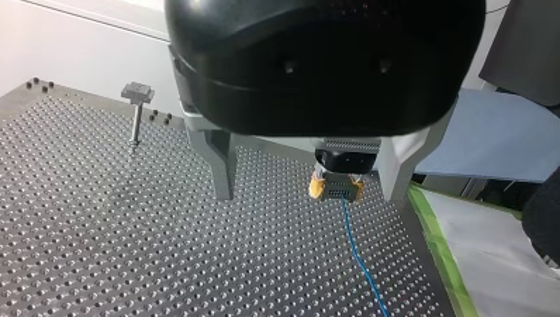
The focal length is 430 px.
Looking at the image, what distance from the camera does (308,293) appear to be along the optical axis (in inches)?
22.15

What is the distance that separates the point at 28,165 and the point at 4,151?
1.96 inches

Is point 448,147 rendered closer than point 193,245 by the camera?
No

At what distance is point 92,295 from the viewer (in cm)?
46.5

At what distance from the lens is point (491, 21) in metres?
1.31

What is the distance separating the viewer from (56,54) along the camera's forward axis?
4.123 feet

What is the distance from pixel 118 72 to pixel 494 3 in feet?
3.73

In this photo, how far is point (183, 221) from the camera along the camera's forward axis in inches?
24.34

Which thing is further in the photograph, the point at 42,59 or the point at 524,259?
the point at 42,59

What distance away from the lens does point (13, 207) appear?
0.54 meters

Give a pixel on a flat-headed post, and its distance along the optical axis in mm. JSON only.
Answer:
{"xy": [137, 113], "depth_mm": 743}

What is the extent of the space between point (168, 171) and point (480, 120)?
2.875 feet

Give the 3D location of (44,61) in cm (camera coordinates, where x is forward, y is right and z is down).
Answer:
(126.0, -69.0, -28.4)

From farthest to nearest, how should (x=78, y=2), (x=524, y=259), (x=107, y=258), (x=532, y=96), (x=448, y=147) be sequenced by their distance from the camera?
1. (x=532, y=96)
2. (x=78, y=2)
3. (x=448, y=147)
4. (x=524, y=259)
5. (x=107, y=258)

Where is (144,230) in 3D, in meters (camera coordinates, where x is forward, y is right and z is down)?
(0.578, -0.184, 0.097)

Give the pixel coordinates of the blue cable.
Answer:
(362, 266)

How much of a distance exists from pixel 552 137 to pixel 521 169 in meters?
0.24

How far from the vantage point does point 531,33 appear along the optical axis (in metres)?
1.27

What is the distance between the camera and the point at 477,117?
1.19 meters
